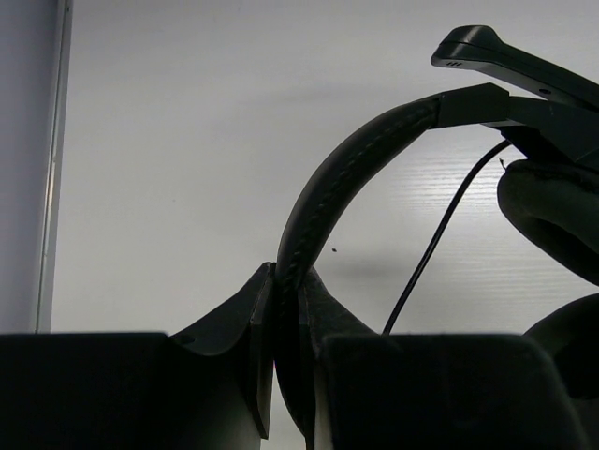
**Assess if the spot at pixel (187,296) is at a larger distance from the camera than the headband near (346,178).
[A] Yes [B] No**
A

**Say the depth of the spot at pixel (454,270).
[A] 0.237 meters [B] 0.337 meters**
B

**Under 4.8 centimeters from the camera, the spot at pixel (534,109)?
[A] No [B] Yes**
A

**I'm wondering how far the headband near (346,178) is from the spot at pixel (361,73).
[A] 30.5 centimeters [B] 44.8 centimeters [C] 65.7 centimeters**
A

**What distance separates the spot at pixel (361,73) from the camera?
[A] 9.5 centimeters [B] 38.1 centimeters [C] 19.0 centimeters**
B

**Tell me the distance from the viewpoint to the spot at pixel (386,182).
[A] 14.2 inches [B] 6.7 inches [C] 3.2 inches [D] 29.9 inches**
A

